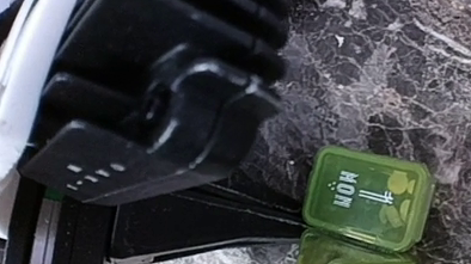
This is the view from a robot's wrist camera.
Q: Looking at the lid at (368,197), how wide is it?
a) 1.4 cm
b) 11.0 cm
c) 2.8 cm
d) 5.6 cm
A: c
Q: What's the biggest dimension of the lid at (368,197)?
a) 2.5 cm
b) 4.1 cm
c) 0.9 cm
d) 1.5 cm
A: b
